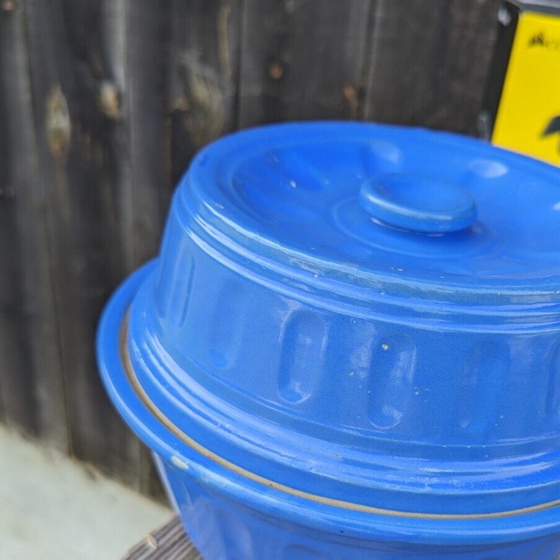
[INFO] the round lid knob tip-to-tip length: 5.0 cm
[INFO] the blue ceramic casserole dish near (388, 369) → the round lid knob near (417, 203) length: 8.8 cm
